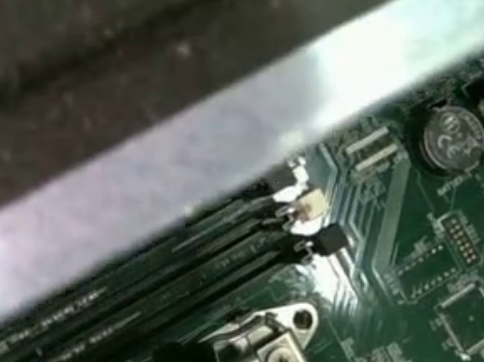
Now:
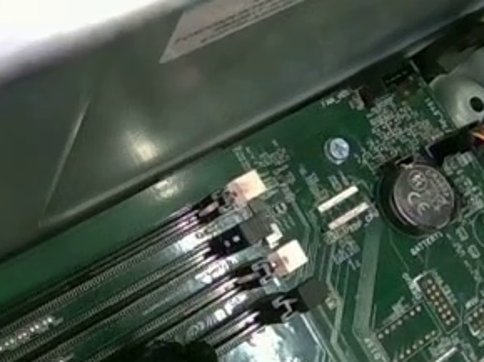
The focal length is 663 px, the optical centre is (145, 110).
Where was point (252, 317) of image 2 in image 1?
[274, 256]
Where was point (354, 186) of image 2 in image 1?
[384, 127]
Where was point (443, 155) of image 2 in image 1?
[479, 97]
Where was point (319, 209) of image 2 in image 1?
[347, 150]
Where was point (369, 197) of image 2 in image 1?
[399, 139]
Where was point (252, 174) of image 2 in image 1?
hidden
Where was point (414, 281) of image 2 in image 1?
[438, 220]
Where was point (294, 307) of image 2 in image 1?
[315, 250]
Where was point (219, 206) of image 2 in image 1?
hidden
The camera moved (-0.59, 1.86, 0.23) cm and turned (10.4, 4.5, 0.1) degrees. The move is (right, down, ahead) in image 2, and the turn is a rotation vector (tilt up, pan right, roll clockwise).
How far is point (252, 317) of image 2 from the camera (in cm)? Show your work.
Match in image 1: (274, 256)
Lens distortion: small
Corrected for the turn = (274, 256) rotated by (-10.4, -4.5, -0.1) degrees = (227, 386)
Parallax in y = 386 − 317 = 69 px
Pixels from centre = 386 − 110 = 276 px
Depth = (focal length × move down − pixels from centre × move ahead) / parallax = (663 × 1.86 − 276 × 0.23) / 69 = (1233.18 − 63.48) / 69 = 1169.7 / 69 = 17.0 cm
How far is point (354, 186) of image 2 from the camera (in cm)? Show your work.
Match in image 1: (384, 127)
Lens distortion: small
Corrected for the turn = (384, 127) rotated by (-10.4, -4.5, -0.1) degrees = (331, 247)
Parallax in y = 247 − 186 = 61 px
Pixels from centre = 247 − 110 = 137 px
Depth = (focal length × move down − pixels from centre × move ahead) / parallax = (663 × 1.86 − 137 × 0.23) / 61 = (1233.18 − 31.51) / 61 = 1201.67 / 61 = 19.7 cm
